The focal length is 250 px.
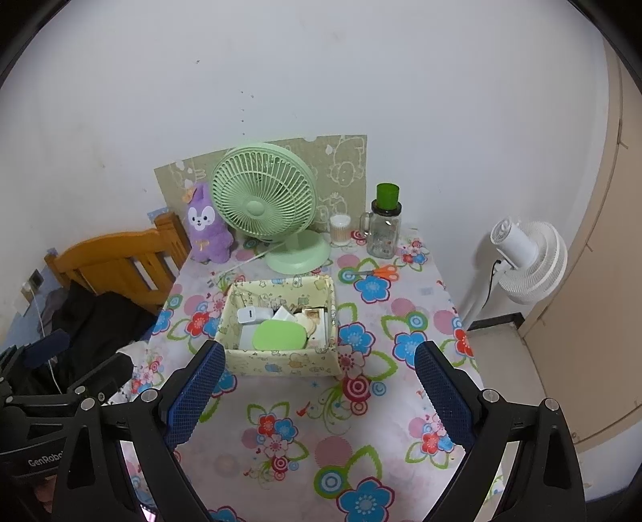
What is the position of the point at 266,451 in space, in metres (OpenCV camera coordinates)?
(-0.084, 0.284, 0.317)

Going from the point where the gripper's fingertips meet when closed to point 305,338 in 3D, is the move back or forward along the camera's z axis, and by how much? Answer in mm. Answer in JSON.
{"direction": "forward", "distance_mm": 282}

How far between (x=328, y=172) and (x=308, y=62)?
29.5cm

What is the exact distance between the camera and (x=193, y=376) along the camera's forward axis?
8.1 centimetres

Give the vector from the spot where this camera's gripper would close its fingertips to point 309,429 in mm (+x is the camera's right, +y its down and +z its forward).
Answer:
(-17, 214, 215)

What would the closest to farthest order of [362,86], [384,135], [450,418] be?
1. [450,418]
2. [362,86]
3. [384,135]

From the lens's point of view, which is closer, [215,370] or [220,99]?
[215,370]

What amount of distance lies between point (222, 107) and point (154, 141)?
22.5 cm

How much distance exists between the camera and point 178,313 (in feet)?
1.768

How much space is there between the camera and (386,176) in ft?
2.022

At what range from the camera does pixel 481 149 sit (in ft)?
1.756

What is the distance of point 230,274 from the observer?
627mm

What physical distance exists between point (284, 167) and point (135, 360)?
0.720m

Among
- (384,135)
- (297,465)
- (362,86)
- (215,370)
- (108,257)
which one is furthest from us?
(108,257)

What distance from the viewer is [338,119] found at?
50.9cm

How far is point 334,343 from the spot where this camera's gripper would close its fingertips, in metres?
0.231

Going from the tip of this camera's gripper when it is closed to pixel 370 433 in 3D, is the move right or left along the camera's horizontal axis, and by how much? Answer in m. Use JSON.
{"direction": "right", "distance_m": 0.080}

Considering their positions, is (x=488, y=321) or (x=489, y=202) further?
(x=488, y=321)

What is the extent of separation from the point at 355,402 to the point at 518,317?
140.5 centimetres

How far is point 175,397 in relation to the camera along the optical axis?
2.69 inches

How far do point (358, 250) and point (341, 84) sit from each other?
432 mm

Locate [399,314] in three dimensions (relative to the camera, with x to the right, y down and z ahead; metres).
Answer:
(0.168, 0.082, 0.496)

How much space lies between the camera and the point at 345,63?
40.6 cm

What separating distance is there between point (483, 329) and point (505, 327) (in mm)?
177

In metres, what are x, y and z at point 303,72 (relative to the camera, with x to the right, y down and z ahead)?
(-0.035, -0.460, 0.420)

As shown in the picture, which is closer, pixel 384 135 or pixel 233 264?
pixel 384 135

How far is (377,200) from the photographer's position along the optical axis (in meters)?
0.536
